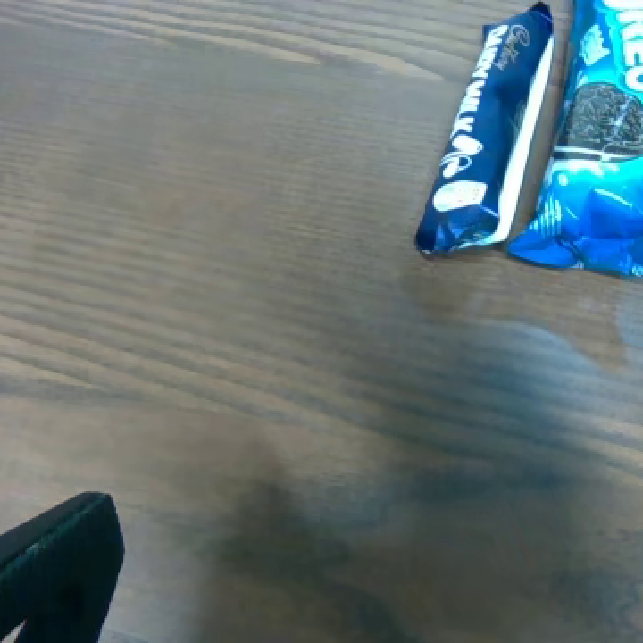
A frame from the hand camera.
### Does the end effector need a leftward or rightward shift to align with the blue packet located at column 470, row 208?
right

### What's the forward offset of the blue packet located at column 470, row 208 from the fingertips along the tool axis? Round it.
5 in forward.

### Figure out if the end effector must move up or down in its own image frame to point at the blue packet located at column 470, row 208.
Go up to aim at the blue packet located at column 470, row 208.

